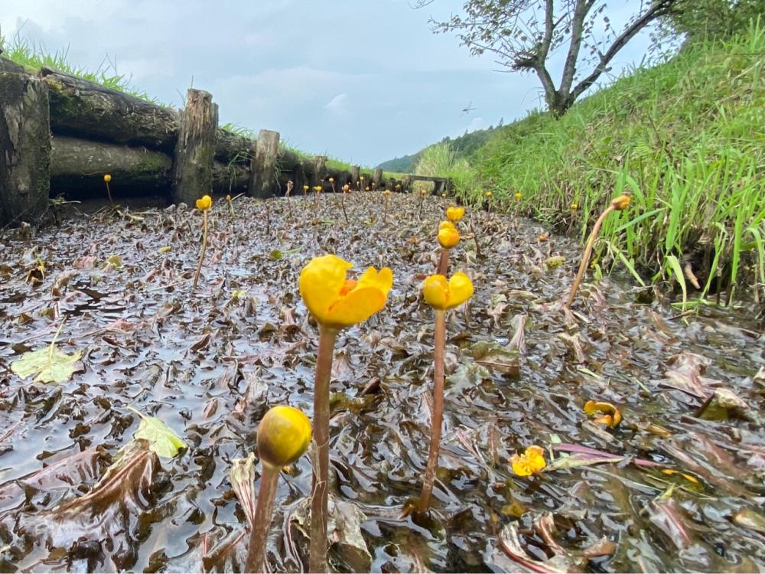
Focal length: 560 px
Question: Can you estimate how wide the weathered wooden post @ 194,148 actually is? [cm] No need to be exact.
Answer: approx. 13 centimetres

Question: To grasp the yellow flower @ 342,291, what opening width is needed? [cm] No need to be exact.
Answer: approx. 4 centimetres

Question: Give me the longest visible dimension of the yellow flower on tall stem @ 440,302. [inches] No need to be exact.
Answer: approx. 6 inches

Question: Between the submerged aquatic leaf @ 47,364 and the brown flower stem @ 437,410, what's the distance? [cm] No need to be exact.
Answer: approx. 39 centimetres

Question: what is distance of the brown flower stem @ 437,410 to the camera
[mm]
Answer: approx. 354 millimetres

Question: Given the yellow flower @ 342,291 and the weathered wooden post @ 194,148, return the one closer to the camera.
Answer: the yellow flower

